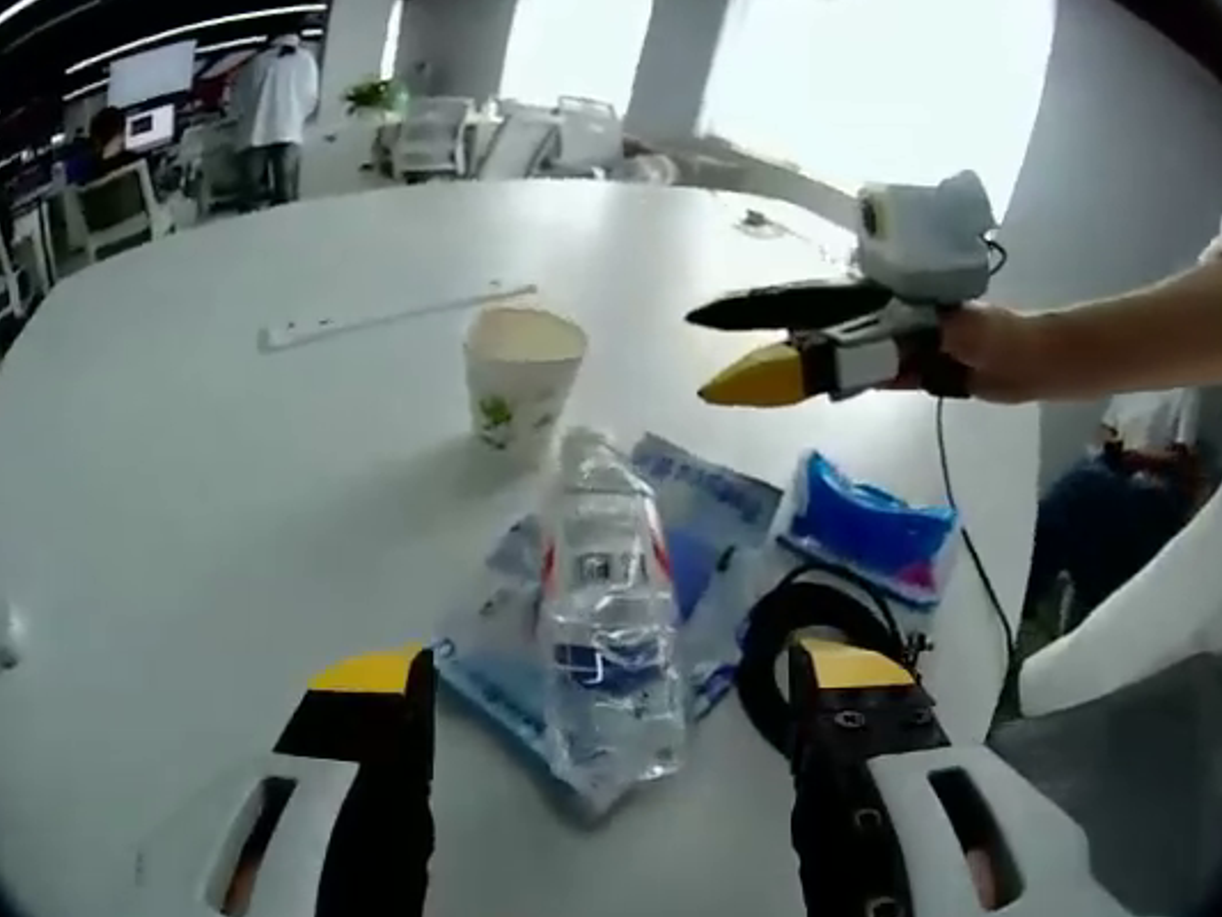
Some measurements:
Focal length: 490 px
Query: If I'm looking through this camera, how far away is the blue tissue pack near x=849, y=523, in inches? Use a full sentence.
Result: Relative to the camera, the blue tissue pack near x=849, y=523 sits at a depth of 11.4 inches.
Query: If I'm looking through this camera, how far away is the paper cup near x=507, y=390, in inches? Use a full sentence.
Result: Relative to the camera, the paper cup near x=507, y=390 sits at a depth of 10.4 inches.
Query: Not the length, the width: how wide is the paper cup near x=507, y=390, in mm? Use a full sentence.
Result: Measured across, the paper cup near x=507, y=390 comes to 63 millimeters.
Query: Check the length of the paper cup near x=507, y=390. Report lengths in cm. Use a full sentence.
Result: The overall length of the paper cup near x=507, y=390 works out to 8.9 centimeters.
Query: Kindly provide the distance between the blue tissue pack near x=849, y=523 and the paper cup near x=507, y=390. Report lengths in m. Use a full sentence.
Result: The paper cup near x=507, y=390 lies at a distance from the blue tissue pack near x=849, y=523 of about 0.232 meters.
